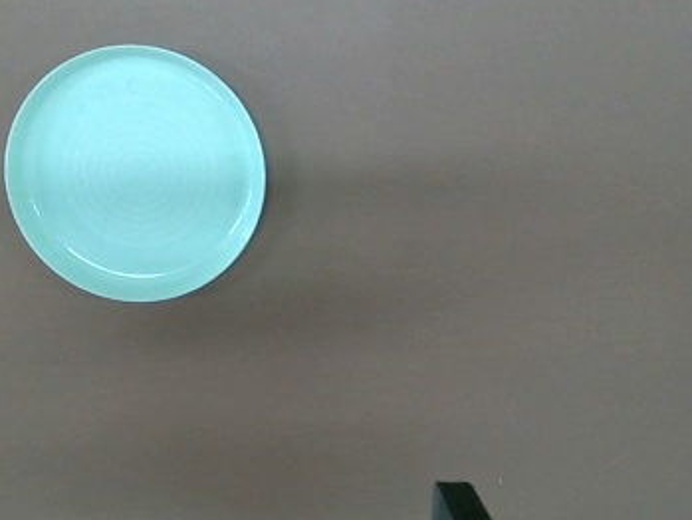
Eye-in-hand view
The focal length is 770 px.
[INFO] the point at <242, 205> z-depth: 22 inches
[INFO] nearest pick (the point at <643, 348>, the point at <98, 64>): the point at <98, 64>
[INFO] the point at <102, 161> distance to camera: 21 inches
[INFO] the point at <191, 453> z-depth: 24 inches
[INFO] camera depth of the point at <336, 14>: 21 inches
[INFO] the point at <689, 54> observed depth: 22 inches
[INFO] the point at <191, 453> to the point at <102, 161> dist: 10 inches
